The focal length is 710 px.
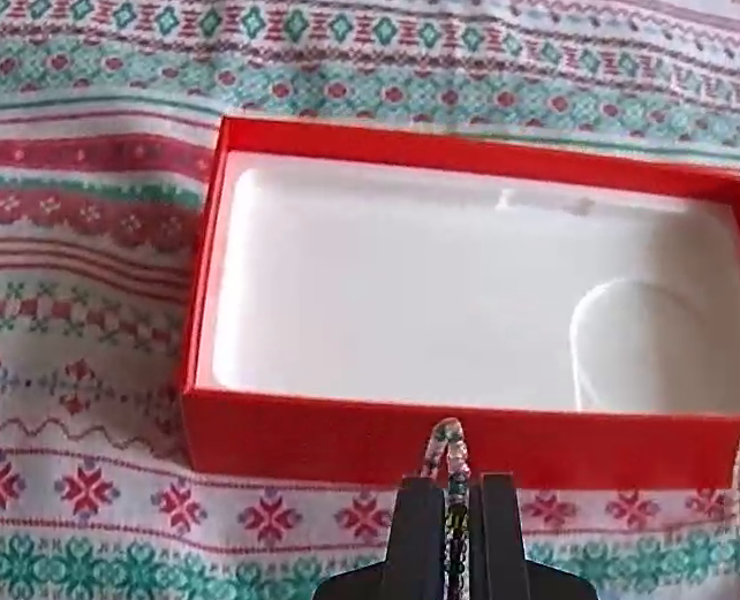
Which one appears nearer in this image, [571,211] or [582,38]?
[571,211]

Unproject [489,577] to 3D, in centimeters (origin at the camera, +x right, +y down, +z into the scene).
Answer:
(1.4, 3.3, 9.7)

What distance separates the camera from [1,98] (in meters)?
0.294

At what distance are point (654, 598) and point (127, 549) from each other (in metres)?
0.158

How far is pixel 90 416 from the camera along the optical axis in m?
0.240

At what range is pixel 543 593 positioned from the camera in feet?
0.311

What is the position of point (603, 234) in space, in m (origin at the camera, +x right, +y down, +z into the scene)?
(0.075, -0.021, 0.266)

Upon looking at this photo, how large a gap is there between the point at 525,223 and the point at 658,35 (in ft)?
0.524

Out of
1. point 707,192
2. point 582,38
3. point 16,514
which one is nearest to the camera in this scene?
point 16,514

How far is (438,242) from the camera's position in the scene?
0.261m

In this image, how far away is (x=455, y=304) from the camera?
25.6cm

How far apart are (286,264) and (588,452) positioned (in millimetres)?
104

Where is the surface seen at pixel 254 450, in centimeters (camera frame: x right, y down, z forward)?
(-3.3, 4.2, 23.4)

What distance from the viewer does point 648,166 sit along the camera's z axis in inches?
10.32

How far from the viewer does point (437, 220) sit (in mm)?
262

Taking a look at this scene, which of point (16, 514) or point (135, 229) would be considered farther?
point (135, 229)

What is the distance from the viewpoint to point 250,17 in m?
0.324

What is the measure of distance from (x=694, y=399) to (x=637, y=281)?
4.2 cm

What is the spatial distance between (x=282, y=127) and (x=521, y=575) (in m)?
0.184

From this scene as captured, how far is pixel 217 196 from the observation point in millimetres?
247

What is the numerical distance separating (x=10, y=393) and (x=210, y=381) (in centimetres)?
6.5

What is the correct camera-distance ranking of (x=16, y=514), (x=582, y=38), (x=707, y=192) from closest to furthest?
(x=16, y=514)
(x=707, y=192)
(x=582, y=38)

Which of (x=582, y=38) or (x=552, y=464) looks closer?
(x=552, y=464)
